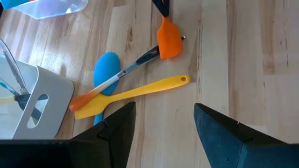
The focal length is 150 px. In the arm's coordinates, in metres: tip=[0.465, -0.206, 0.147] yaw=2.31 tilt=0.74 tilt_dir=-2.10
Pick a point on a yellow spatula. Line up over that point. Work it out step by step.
Yellow spatula: at (140, 91)
Spot straight below the gripper: (180, 127)
Offset right in the picture: about -0.059 m
Offset up in the picture: about 0.056 m
Picture right, in the arm's axes = (cos(yaw), sin(yaw)) = (cos(2.31), sin(2.31)) = (-0.674, 0.739)
Picture up, in the arm's axes = (-sin(yaw), cos(yaw)) = (-0.739, -0.674)
Move = offset right * picture right + offset up * picture up = -0.059 * (-0.674, 0.739) + 0.056 * (-0.739, -0.674) = (-0.002, -0.081) m
New position = tip + move = (0.465, -0.206) + (-0.002, -0.081) = (0.463, -0.287) m
Length of the move = sqrt((-0.002)^2 + (-0.081)^2) = 0.081 m
Lined up already (within 0.02 m)? 0.081 >= 0.02, so no
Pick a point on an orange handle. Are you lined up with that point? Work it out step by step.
Orange handle: at (82, 99)
Spot straight below the gripper: (180, 127)
Offset right in the picture: about -0.163 m
Offset up in the picture: about 0.046 m
Picture right, in the arm's axes = (cos(yaw), sin(yaw)) = (cos(2.31), sin(2.31)) = (-0.674, 0.739)
Picture up, in the arm's axes = (-sin(yaw), cos(yaw)) = (-0.739, -0.674)
Move = offset right * picture right + offset up * picture up = -0.163 * (-0.674, 0.739) + 0.046 * (-0.739, -0.674) = (0.076, -0.151) m
New position = tip + move = (0.465, -0.206) + (0.076, -0.151) = (0.541, -0.357) m
Length of the move = sqrt(0.076^2 + (-0.151)^2) = 0.169 m
Lined up (within 0.02 m)? 0.169 >= 0.02, so no
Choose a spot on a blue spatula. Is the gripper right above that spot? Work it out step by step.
Blue spatula: at (106, 70)
Spot straight below the gripper: (180, 127)
Offset right in the picture: about -0.124 m
Offset up in the picture: about 0.100 m
Picture right, in the arm's axes = (cos(yaw), sin(yaw)) = (cos(2.31), sin(2.31)) = (-0.674, 0.739)
Picture up, in the arm's axes = (-sin(yaw), cos(yaw)) = (-0.739, -0.674)
Move = offset right * picture right + offset up * picture up = -0.124 * (-0.674, 0.739) + 0.100 * (-0.739, -0.674) = (0.010, -0.159) m
New position = tip + move = (0.465, -0.206) + (0.010, -0.159) = (0.475, -0.365) m
Length of the move = sqrt(0.010^2 + (-0.159)^2) = 0.159 m
Lined up (within 0.02 m)? 0.159 >= 0.02, so no
